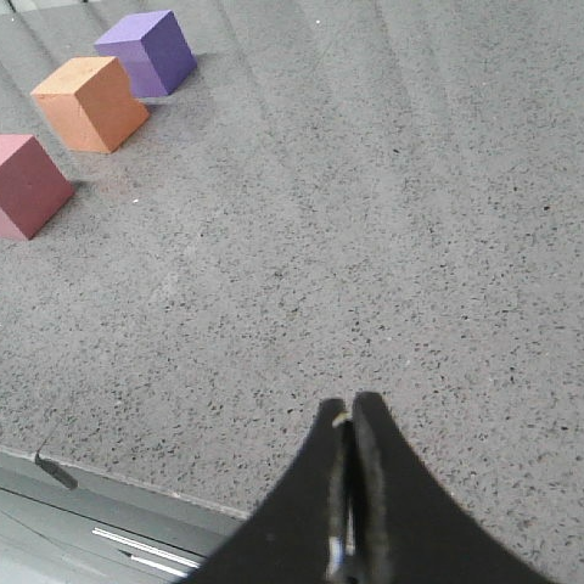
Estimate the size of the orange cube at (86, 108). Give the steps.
True size: about 8.4 cm
Edge pixels: (55, 131), (128, 78)
Size in the image = sqrt((128 - 55)^2 + (131 - 78)^2) = 90 px
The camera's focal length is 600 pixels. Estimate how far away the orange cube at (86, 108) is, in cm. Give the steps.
Distance = focal length * true size / size in the image = 600 * 8.4 / 90 = 56.0 cm
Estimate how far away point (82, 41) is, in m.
0.78
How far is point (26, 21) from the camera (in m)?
0.91
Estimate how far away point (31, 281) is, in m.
0.44
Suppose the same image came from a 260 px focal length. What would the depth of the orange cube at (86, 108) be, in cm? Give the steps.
Distance = focal length * true size / size in the image = 260 * 8.4 / 90 = 24.3 cm
